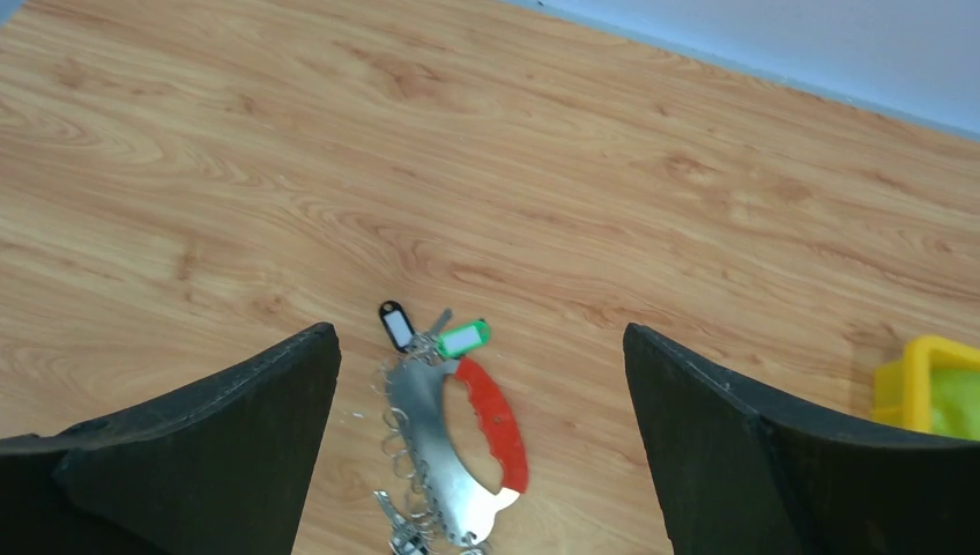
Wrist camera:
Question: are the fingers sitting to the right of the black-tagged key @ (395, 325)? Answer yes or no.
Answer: yes

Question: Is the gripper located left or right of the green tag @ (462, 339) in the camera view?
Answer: right

